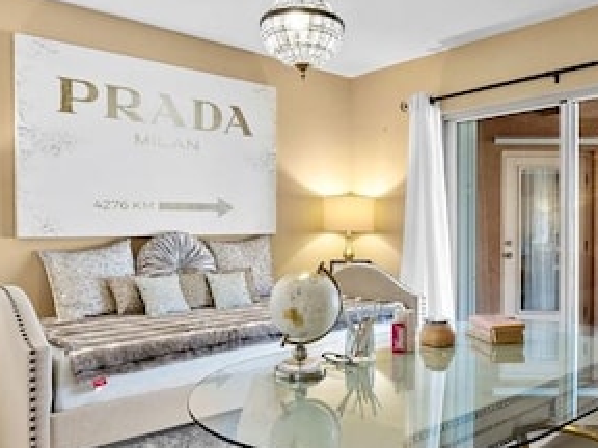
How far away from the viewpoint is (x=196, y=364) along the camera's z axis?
116 inches

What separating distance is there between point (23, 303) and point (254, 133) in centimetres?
222

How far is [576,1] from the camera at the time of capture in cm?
325

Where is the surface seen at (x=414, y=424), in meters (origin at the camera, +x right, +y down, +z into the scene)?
(0.30, 0.52, 1.53)

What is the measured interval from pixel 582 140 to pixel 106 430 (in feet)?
10.2

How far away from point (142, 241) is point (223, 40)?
1.45 metres

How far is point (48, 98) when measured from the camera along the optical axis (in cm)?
355

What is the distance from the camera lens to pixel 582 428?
1530 mm

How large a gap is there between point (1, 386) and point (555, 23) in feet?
11.4

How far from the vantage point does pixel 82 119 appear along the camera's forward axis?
367 cm

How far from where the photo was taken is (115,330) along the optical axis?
3.02 meters

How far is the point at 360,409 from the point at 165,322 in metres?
1.80

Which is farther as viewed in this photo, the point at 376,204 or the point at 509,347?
the point at 376,204

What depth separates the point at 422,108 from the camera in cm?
429

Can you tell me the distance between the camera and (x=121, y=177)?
149 inches

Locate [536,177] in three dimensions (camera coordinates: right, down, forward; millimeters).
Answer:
(1615, -316, 3897)

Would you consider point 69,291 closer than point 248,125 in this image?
Yes

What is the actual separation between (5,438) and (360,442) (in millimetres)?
1775

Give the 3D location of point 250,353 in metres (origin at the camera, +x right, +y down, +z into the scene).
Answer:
(-0.23, 0.66, 3.10)

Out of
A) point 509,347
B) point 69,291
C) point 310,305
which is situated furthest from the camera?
point 69,291

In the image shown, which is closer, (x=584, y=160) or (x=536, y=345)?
(x=536, y=345)

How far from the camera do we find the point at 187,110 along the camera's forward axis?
13.4 feet

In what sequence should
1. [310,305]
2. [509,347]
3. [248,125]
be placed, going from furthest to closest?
1. [248,125]
2. [509,347]
3. [310,305]
